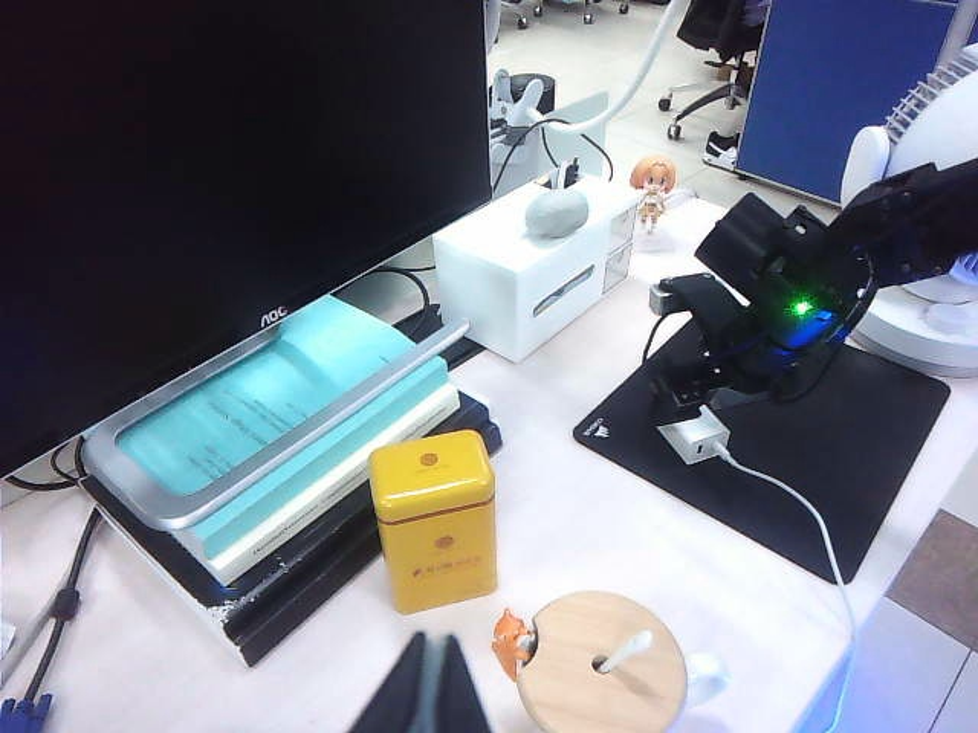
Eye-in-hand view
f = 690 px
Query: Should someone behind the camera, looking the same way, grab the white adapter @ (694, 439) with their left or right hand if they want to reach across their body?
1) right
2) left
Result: 2)
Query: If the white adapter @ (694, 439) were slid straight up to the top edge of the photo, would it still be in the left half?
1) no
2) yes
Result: 1)
